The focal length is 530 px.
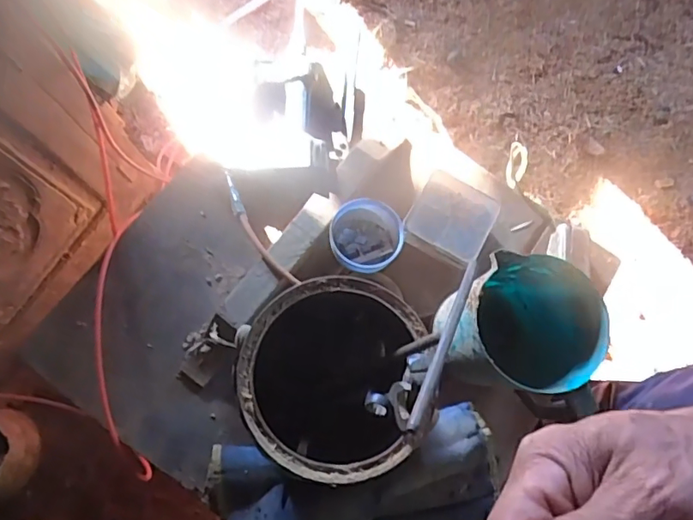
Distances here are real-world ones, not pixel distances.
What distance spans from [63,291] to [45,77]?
376 millimetres

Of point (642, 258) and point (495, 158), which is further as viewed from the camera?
point (495, 158)

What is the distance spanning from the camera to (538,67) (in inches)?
53.51

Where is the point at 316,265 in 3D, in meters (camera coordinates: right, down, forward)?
(-0.040, 0.007, 0.693)

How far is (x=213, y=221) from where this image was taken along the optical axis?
76.7cm

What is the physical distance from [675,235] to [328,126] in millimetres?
871

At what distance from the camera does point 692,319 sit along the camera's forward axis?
44.58 inches

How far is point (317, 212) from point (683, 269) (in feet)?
2.97

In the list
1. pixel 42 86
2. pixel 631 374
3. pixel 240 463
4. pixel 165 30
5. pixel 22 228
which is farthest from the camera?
pixel 165 30

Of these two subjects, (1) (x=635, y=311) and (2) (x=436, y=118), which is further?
(2) (x=436, y=118)

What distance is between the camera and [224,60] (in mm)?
1339

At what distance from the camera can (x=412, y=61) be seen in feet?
4.61

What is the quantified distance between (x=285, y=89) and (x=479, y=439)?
0.57 meters

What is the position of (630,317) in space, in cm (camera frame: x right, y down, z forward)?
(61.3, 12.3, 113.3)

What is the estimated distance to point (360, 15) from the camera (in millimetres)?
1451

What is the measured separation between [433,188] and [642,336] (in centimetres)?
69.4

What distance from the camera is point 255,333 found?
470mm

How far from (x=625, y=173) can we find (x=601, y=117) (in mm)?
154

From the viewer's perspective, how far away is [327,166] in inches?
28.72

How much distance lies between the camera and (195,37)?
1300 millimetres

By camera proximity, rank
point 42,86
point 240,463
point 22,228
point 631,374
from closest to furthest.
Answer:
point 240,463, point 42,86, point 22,228, point 631,374

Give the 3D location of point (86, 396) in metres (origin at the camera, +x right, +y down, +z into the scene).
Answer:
(-0.335, 0.175, 0.676)

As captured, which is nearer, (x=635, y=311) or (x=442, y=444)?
(x=442, y=444)
